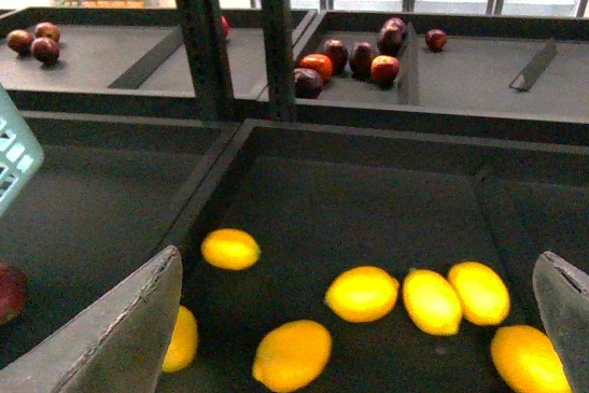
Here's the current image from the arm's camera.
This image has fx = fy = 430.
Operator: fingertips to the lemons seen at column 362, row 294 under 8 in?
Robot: no
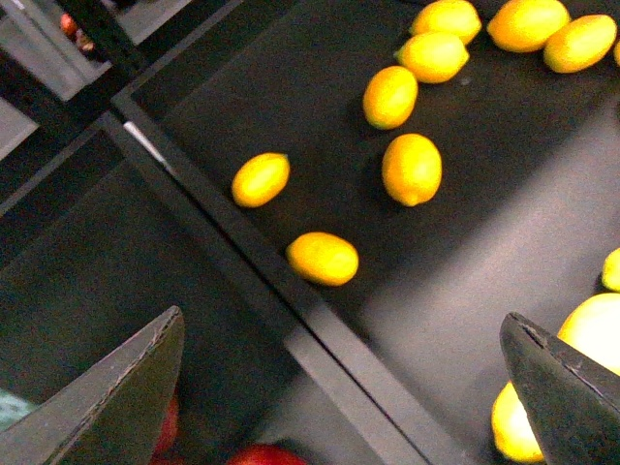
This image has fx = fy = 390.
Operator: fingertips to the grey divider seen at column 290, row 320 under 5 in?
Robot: no
